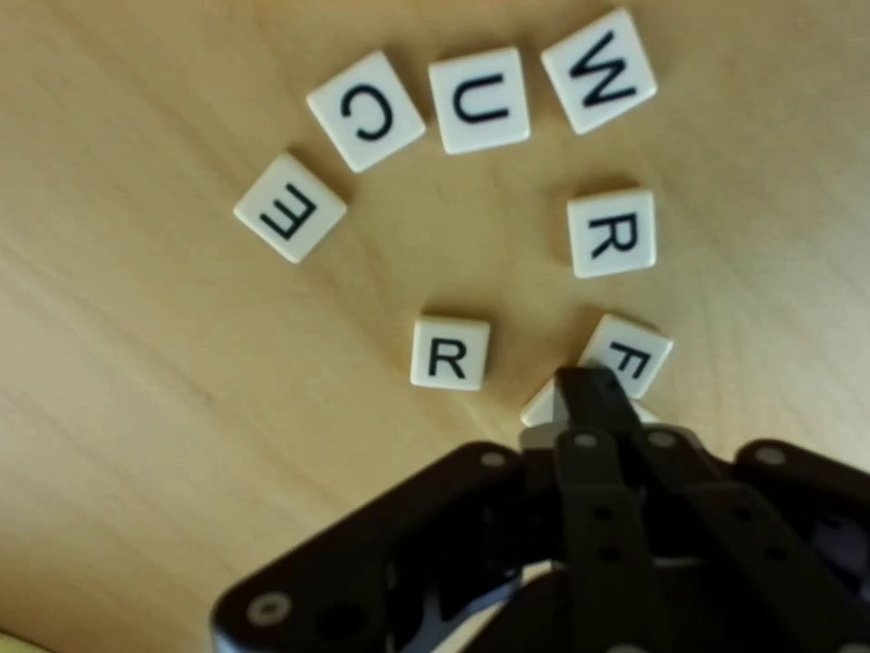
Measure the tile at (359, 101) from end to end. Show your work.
True span ≈ 1.9 cm
Endpoints: (341, 73), (392, 152)
Span in the image = sqrt((392 - 341)^2 + (152 - 73)^2) = 94 px
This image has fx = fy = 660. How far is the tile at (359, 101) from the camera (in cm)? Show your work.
Distance from the camera = focal length * true span / span in the image = 660 * 1.9 / 94 = 13.3 cm
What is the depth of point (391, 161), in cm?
14.7
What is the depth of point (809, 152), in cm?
14.9
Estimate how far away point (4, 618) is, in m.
0.206
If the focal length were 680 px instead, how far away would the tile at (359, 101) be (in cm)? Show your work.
Distance from the camera = focal length * true span / span in the image = 680 * 1.9 / 94 = 13.7 cm
